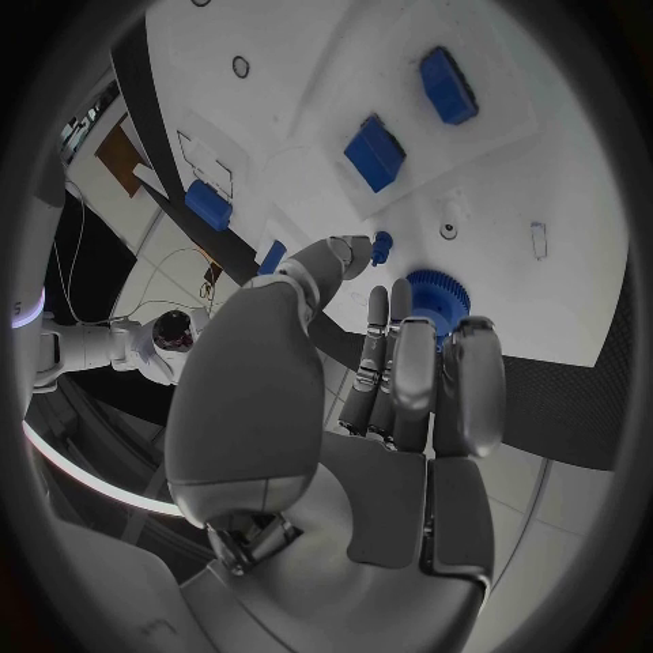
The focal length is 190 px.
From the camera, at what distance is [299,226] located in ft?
0.546

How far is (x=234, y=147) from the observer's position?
0.111 meters

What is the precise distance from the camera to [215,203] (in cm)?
18.2

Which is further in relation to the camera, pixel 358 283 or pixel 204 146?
pixel 358 283

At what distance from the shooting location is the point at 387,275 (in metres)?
0.154

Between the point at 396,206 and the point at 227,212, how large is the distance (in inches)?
8.15

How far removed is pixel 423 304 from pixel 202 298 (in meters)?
1.787

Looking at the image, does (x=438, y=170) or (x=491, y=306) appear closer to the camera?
(x=438, y=170)

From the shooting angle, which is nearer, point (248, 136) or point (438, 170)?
point (438, 170)

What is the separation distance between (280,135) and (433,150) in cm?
8.3

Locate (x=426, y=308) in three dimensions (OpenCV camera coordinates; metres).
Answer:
(0.069, -0.011, 0.121)

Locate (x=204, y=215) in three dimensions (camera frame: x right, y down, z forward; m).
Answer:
(-0.156, -0.112, 0.185)

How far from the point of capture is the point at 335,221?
13.6cm

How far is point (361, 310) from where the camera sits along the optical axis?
0.813 ft

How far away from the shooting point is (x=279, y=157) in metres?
0.108

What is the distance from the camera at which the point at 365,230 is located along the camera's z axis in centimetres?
12.7

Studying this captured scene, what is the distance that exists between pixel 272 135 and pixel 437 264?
0.429 ft

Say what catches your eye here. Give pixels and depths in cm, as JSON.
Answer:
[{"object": "wheel", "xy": [438, 294], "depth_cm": 11.6}]
